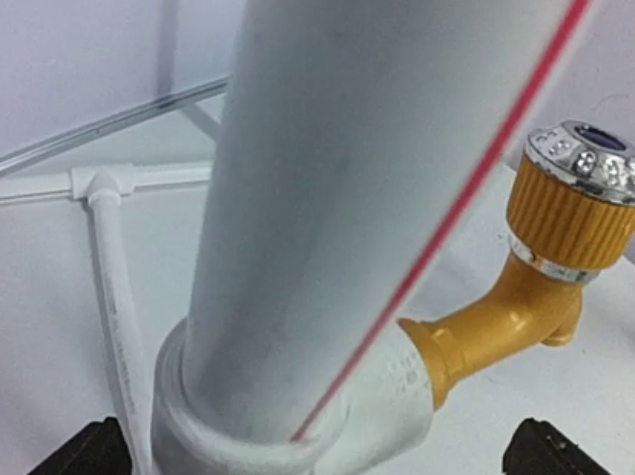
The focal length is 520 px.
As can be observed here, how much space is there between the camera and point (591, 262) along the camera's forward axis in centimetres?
12.6

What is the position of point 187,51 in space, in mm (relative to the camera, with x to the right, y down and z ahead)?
(-176, -248, 656)

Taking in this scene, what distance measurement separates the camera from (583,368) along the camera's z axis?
53.0 centimetres

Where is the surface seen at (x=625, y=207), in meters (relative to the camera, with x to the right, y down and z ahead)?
(0.079, -0.006, 0.118)

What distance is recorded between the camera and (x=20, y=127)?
1.725ft

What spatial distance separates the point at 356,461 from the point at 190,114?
1.975 ft

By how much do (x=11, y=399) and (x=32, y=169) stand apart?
26.8cm

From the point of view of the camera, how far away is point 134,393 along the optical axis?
0.388 meters

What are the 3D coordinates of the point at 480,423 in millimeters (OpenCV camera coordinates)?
(152, 178, 457)

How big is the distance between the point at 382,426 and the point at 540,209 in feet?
0.219

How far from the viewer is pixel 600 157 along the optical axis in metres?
0.119

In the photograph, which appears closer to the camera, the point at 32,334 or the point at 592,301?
the point at 32,334

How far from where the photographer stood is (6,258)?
438mm

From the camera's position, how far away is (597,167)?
118 millimetres

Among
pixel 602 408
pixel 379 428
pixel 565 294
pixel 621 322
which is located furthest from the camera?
pixel 621 322

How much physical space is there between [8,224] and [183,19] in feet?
1.107

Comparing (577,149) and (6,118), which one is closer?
(577,149)

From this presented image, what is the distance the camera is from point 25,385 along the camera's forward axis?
0.370m

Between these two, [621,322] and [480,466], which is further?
[621,322]

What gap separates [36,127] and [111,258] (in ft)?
0.694

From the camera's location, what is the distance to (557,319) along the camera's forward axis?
0.481ft

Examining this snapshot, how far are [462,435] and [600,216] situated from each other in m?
0.380

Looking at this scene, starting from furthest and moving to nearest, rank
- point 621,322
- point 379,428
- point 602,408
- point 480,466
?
point 621,322 → point 602,408 → point 480,466 → point 379,428
